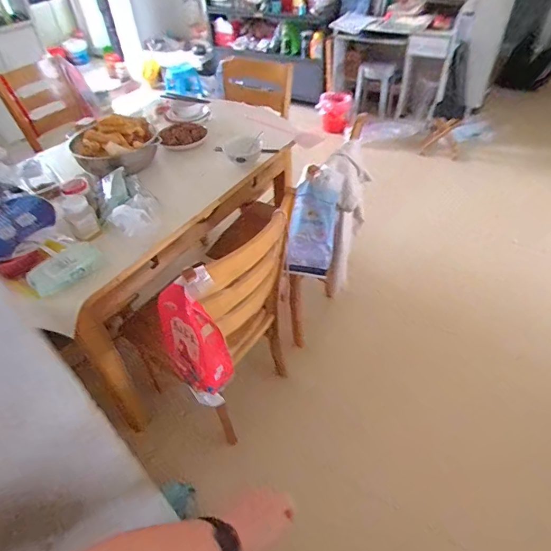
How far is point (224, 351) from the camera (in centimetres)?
92.5

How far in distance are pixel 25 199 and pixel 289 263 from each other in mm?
794

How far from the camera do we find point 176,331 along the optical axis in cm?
89.3

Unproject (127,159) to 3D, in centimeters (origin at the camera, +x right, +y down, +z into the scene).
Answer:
(-48.3, -37.7, 127.0)

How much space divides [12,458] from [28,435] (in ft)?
0.108

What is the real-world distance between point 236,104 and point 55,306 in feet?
4.092

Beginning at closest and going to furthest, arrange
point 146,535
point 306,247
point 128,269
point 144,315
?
point 146,535, point 128,269, point 306,247, point 144,315

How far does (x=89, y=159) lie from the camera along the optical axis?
1310 mm

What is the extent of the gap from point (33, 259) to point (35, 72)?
1.337 m

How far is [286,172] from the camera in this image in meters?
1.768

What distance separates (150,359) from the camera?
1.377 meters

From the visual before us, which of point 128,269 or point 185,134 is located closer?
point 128,269

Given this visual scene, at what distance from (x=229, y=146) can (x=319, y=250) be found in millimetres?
570

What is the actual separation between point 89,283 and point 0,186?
18.06 inches

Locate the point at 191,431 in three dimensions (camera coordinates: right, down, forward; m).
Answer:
(-0.321, 0.592, 1.479)

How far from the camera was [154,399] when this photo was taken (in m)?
1.438

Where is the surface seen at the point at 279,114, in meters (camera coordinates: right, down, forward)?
(0.020, -0.802, 1.937)

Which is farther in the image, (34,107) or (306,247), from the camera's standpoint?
(34,107)

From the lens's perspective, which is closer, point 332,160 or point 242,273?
point 242,273

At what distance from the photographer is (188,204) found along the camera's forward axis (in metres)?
1.515

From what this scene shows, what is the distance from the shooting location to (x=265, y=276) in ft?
3.585

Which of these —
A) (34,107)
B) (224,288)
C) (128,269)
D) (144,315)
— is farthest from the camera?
(34,107)

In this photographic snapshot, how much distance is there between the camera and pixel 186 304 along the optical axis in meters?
0.833
